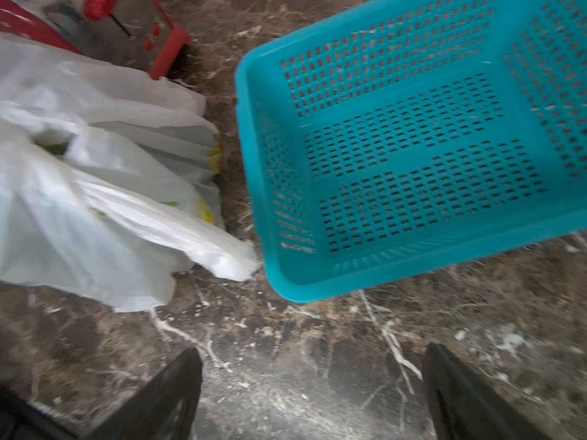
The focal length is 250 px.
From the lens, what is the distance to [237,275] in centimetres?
18.6

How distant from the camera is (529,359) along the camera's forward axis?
0.23 m

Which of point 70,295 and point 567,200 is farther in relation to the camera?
point 70,295

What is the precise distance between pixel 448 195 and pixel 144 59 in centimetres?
48.6

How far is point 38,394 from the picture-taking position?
1.228 ft

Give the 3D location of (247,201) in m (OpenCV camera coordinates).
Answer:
(-0.063, -0.025, 0.358)

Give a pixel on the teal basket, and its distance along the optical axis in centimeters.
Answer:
(439,152), 29.7 centimeters

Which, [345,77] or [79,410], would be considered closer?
[345,77]

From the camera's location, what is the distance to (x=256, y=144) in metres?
0.25

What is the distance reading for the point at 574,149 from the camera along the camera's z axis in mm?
233

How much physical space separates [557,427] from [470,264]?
15.2 centimetres

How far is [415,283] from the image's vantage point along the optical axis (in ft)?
0.89

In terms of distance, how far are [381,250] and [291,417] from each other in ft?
0.67

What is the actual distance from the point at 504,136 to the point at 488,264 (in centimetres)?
15.1

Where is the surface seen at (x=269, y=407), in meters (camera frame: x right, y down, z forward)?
(-0.027, 0.200, 0.285)

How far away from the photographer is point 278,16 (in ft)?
1.43

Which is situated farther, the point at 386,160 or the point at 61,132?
the point at 386,160

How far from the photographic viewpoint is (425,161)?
300 millimetres
